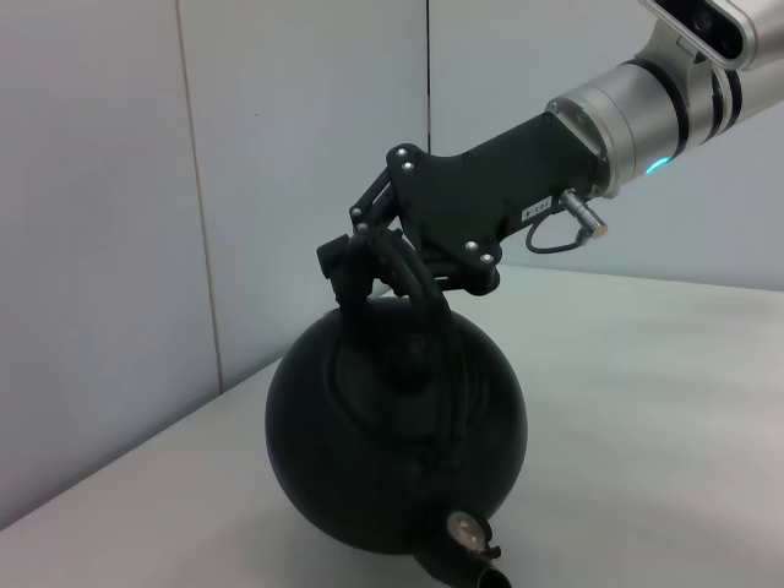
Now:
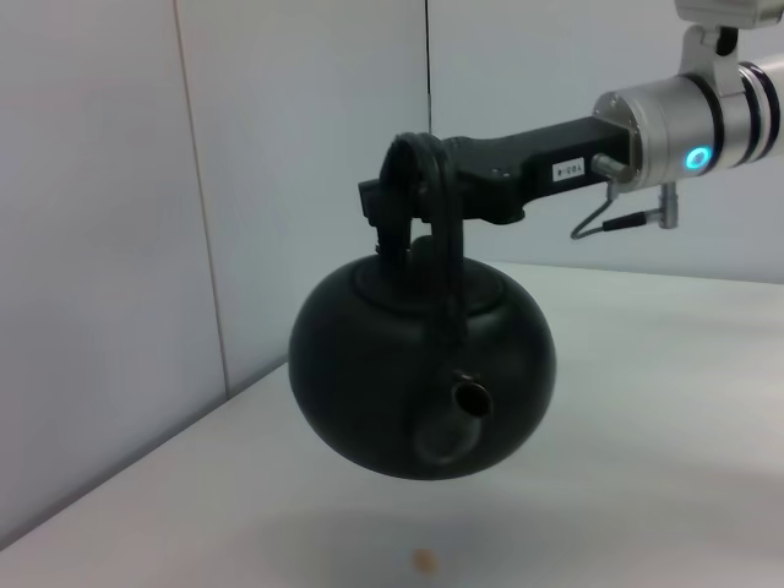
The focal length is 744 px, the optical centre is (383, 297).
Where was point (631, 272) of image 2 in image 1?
[627, 278]
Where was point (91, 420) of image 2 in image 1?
[83, 410]
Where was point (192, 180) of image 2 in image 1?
[192, 174]
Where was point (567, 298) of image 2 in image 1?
[563, 302]
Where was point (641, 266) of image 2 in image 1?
[637, 272]
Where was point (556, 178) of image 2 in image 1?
moved
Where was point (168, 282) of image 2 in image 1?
[164, 275]
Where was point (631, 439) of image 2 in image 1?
[621, 443]
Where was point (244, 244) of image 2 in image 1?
[242, 239]
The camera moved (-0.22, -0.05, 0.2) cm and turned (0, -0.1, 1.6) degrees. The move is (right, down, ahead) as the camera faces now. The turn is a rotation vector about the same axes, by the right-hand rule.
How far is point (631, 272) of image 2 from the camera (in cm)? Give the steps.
Match in image 1: (627, 278)
Lens distortion: small
With the camera's turn undone = (627, 278) rotated by (0, 0.1, -1.6) degrees = (628, 271)
Parallax in x = 628 - 631 = -3 px, too small to triangulate
Estimated depth: about 85.2 cm
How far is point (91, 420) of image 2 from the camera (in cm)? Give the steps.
Match in image 1: (83, 410)
Lens distortion: small
With the camera's turn undone = (83, 410) rotated by (0, 0.1, -1.6) degrees = (88, 418)
Parallax in x = 88 - 91 = -3 px, too small to triangulate
Estimated depth: about 49.7 cm
